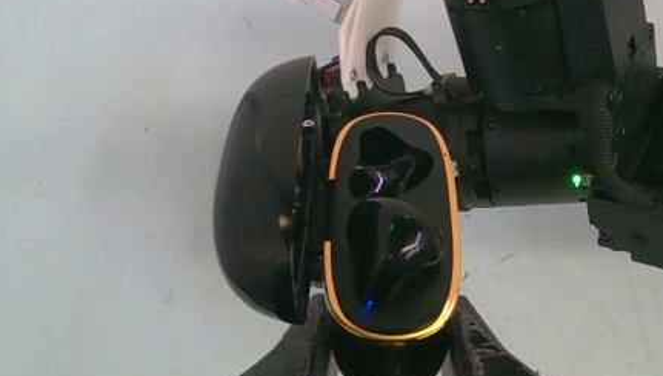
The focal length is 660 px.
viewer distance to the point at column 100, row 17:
53.2 cm
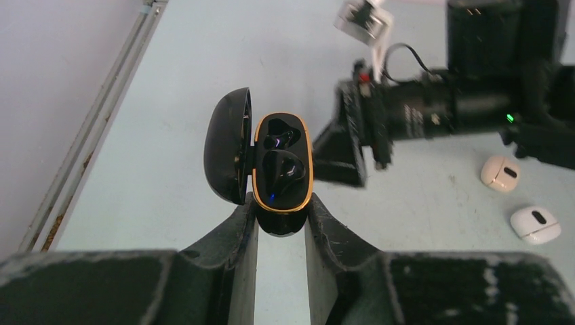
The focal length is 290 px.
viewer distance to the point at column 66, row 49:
43.4 cm
